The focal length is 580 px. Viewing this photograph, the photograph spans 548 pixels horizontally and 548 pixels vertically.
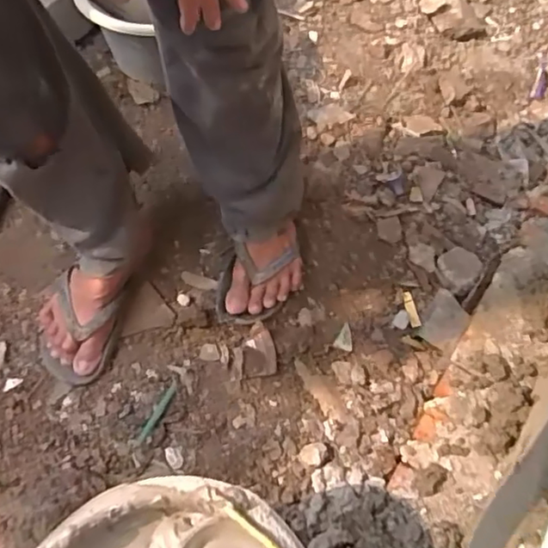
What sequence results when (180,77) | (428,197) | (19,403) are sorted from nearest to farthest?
(180,77) → (19,403) → (428,197)

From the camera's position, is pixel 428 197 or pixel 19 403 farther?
pixel 428 197

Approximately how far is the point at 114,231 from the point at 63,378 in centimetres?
21.4

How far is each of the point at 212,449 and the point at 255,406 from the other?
0.239ft

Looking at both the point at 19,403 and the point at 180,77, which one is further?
the point at 19,403

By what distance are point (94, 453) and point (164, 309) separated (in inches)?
7.94

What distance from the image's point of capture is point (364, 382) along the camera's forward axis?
32.32 inches

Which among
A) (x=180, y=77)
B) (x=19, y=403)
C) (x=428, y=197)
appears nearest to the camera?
(x=180, y=77)

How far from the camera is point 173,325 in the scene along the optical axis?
2.845 ft

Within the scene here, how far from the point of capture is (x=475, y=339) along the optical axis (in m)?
0.79

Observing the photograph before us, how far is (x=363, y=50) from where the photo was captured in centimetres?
110.8

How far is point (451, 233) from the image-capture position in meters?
0.92

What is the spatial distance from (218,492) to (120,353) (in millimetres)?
322

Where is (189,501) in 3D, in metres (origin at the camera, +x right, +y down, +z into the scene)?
(-0.072, 0.207, 0.598)

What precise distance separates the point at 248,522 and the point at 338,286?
1.350ft

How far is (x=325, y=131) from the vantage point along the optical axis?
1.01 m

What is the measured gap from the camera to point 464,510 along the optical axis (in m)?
0.69

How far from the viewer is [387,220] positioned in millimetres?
935

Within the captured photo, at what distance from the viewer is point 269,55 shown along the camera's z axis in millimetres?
646

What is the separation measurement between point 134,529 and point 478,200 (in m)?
0.69

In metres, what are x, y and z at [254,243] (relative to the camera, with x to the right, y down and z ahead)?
(-0.021, -0.052, 0.860)

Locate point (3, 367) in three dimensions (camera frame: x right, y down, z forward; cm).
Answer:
(-35.1, 11.4, 85.8)
